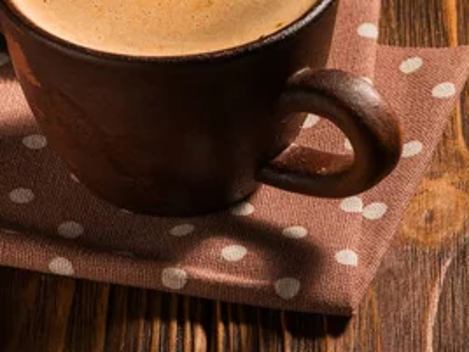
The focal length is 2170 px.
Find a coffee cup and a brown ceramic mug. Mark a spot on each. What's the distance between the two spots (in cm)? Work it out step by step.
Coffee cup: pixel (184, 42), depth ~ 50.6 cm
Brown ceramic mug: pixel (200, 102), depth ~ 50.3 cm
Difference in the image plane ~ 1.4 cm
Depth difference = 50.6 - 50.3 = 0.3 cm
Total distance = sqrt(difference in the image plane**2 + depth difference**2) = sqrt(1.4**2 + 0.3**2) = 1.4 cm
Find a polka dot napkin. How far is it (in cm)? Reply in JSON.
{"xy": [58, 228], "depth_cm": 54.1}
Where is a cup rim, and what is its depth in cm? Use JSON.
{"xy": [175, 58], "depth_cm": 49.2}
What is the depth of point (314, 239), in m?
0.536
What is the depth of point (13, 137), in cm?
56.7
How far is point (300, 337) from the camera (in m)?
0.520
